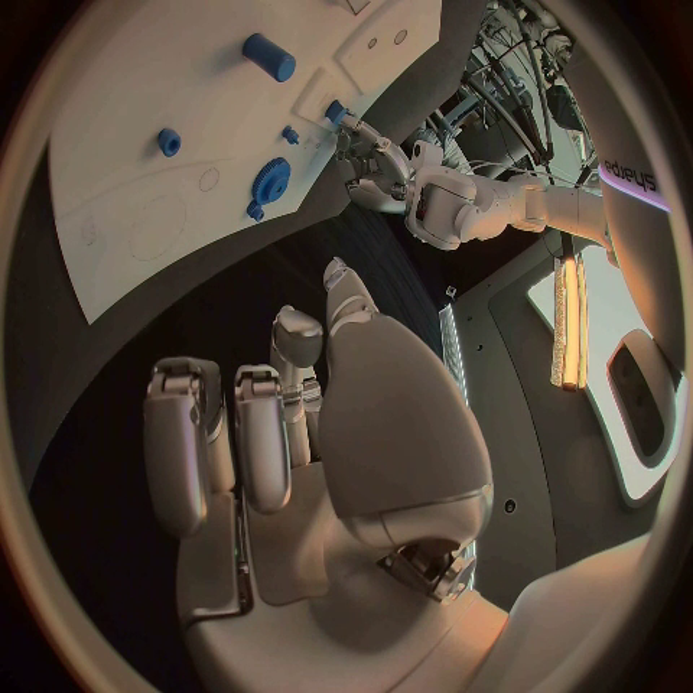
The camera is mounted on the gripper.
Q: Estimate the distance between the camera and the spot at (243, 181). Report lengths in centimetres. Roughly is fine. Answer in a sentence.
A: The spot at (243, 181) appears at a camera distance of 18 cm.
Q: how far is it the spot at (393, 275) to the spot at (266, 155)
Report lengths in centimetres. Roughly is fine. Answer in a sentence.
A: A string stretched from the spot at (393, 275) to the spot at (266, 155) would measure 198 cm.
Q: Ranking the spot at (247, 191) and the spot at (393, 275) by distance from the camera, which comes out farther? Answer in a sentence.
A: Between the spot at (247, 191) and the spot at (393, 275), the greater distance from the camera belongs to the spot at (393, 275).
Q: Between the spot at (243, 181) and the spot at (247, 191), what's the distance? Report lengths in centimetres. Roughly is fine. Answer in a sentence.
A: The spot at (247, 191) lies at a distance from the spot at (243, 181) of about 2 cm.
